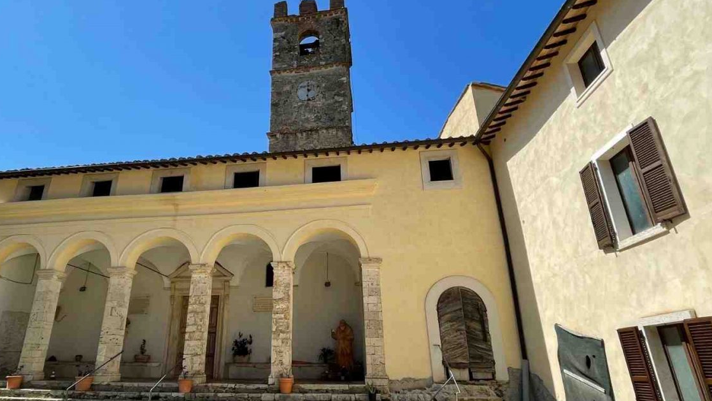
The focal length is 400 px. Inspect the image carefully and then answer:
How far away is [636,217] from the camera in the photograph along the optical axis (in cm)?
696

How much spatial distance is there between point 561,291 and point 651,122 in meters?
3.87

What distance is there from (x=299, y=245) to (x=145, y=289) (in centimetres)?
679

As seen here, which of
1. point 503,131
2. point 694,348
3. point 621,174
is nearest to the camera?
point 694,348

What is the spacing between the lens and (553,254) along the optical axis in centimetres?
913

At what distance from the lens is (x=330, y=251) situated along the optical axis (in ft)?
46.2

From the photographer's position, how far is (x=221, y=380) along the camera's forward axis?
1277 centimetres

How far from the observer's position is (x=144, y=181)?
1251 cm

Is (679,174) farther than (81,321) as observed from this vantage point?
No

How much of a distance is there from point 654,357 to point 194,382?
9602mm

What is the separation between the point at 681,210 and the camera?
5.83m

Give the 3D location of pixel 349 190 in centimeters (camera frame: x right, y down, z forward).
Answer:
(-30, -31, 1196)

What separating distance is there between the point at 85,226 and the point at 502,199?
12.6m

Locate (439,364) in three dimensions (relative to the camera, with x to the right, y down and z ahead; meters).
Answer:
(1.94, 4.03, 10.50)

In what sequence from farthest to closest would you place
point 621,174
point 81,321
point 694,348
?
point 81,321 > point 621,174 > point 694,348

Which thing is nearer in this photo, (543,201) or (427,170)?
(543,201)

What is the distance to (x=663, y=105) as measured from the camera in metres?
6.10

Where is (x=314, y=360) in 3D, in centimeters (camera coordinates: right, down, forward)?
(-149, 528, 1341)

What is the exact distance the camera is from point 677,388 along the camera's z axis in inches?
244

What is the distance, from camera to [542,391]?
31.8ft

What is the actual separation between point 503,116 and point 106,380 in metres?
12.8

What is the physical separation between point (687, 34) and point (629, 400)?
17.2 ft

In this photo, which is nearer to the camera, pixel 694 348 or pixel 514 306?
pixel 694 348
